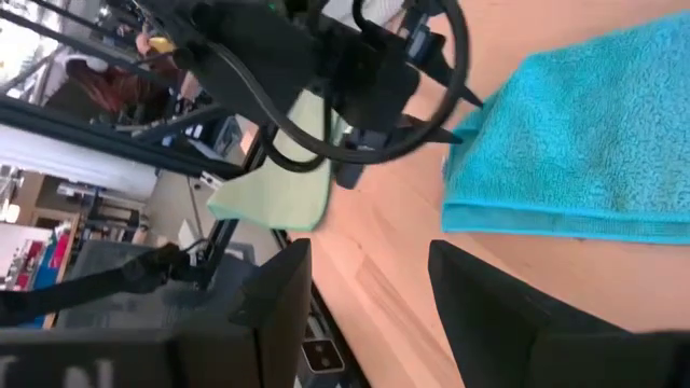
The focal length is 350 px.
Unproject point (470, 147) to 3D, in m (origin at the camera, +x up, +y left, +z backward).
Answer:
(0.042, -0.116, -0.319)

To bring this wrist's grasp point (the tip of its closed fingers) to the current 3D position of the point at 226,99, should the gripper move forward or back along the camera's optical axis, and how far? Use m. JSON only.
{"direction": "forward", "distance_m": 0.087}

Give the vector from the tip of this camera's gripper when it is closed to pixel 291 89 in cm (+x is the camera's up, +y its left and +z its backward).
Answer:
(7.6, 4.0, -8.7)

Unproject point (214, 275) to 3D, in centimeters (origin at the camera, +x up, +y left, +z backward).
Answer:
(-18.7, 29.6, -79.9)

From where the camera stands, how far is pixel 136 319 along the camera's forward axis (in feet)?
5.467

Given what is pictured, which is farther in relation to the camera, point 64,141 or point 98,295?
point 98,295

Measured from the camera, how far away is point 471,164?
12.39 inches

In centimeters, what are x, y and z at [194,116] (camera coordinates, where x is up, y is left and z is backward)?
(13.4, 26.1, -61.3)

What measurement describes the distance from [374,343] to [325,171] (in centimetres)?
24.9

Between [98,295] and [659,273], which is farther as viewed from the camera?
[98,295]

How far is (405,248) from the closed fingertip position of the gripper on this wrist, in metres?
0.273

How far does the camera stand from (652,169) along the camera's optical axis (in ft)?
0.736

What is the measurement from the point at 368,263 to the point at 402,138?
17.7 centimetres

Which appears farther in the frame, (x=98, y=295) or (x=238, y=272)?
(x=238, y=272)

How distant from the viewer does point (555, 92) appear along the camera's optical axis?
27.6cm

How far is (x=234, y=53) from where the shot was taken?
0.610ft

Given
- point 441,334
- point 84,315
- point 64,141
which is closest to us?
point 441,334

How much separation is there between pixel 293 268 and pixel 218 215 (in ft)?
2.092

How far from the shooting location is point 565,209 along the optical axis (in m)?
0.257

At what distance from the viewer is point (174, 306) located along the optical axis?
5.782 ft

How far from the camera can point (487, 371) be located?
2.88 inches

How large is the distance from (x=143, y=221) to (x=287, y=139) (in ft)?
18.188

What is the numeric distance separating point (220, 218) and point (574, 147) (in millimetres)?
596

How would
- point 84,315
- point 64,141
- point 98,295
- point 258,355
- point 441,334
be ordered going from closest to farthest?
point 258,355
point 441,334
point 64,141
point 98,295
point 84,315

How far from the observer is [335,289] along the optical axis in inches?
17.63

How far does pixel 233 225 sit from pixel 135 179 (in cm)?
515.2

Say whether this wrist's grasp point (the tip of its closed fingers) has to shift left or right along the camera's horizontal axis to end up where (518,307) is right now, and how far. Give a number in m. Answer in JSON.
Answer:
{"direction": "right", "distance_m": 0.022}
